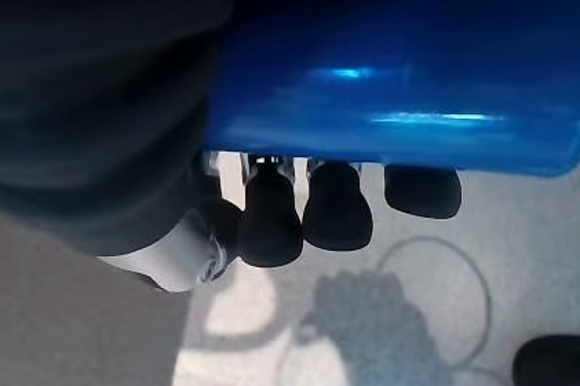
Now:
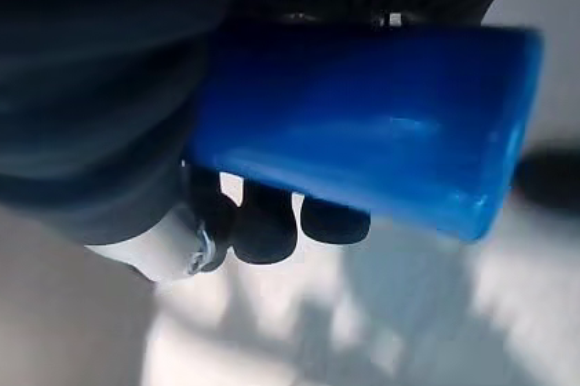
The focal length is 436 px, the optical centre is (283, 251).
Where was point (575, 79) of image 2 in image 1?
[554, 278]
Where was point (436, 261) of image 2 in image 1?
out of view
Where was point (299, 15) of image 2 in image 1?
moved
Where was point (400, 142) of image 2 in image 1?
moved
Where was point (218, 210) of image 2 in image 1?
on the gripper
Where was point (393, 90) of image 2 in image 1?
moved
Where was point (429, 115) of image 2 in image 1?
moved
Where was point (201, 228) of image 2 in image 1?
on the gripper
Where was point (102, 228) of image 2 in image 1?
on the gripper
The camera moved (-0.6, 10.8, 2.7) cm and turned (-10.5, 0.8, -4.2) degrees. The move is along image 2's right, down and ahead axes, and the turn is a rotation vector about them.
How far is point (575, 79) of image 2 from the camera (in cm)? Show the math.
In image 1: (554, 278)
Lens distortion: small
With the camera's turn undone = (554, 278) rotated by (10.5, -0.8, 4.2) degrees = (546, 218)
Shift in y = 218 - 79 = 139 px
Pixels from centre = 218 - 251 = -33 px
Depth = (focal length · move down - pixels from centre · move ahead) / shift = (436 · 10.8 - (-33) · 2.7) / 139 = (4708.8 - (-89.1)) / 139 = 4797.9 / 139 = 34.5 cm
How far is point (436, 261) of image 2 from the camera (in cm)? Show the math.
In image 1: out of view, so can't triangulate
Estimated depth ≈ 37.7 cm
